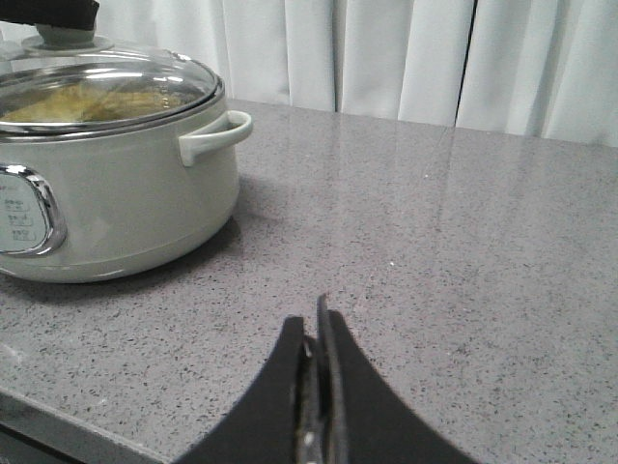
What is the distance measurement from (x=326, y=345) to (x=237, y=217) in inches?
16.16

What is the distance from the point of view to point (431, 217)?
500 millimetres

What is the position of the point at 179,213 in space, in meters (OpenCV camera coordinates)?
(-0.103, -0.006, 0.385)

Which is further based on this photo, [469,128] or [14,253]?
[469,128]

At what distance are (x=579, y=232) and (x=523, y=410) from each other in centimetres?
25.1

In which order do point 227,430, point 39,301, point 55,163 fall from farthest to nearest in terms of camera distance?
1. point 39,301
2. point 55,163
3. point 227,430

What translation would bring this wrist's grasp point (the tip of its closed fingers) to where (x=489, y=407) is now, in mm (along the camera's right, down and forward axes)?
(110, 83, 180)

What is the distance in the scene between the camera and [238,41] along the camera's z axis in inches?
32.32

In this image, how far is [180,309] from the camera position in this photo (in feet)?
1.222

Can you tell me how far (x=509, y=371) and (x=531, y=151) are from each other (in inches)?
16.92

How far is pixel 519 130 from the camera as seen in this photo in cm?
71.4

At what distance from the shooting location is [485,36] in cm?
66.8

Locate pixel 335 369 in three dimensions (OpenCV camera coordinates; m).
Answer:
(0.005, 0.027, 0.086)

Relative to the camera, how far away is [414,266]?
16.69 inches

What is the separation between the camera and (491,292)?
1.290 ft

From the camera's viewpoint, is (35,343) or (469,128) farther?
(469,128)

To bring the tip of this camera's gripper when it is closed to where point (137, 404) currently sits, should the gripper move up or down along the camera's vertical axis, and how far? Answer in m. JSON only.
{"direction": "down", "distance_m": 0.082}

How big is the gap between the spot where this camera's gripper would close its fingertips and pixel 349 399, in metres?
0.040

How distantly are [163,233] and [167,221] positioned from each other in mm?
10

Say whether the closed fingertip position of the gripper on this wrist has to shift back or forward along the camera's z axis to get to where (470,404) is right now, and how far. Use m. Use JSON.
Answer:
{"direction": "forward", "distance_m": 0.181}

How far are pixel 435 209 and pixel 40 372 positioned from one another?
15.39 inches

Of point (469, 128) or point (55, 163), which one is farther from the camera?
point (469, 128)

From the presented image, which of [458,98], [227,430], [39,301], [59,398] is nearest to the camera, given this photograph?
[227,430]

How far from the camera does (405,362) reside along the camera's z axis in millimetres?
327

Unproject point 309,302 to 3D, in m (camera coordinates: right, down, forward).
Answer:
(0.003, 0.065, 0.381)

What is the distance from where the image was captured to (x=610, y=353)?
33.6 centimetres

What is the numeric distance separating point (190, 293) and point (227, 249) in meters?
0.067
